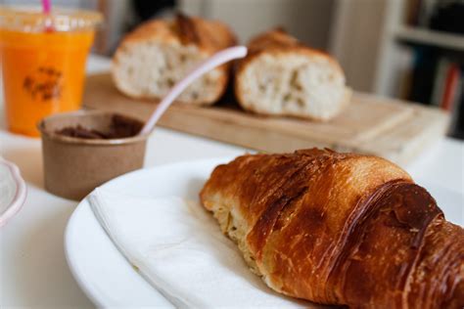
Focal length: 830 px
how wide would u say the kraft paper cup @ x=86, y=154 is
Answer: 69 mm
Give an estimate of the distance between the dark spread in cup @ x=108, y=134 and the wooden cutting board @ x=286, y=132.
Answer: 188 mm
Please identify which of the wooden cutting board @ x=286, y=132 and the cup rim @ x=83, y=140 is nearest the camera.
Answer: the cup rim
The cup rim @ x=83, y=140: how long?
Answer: 75 mm
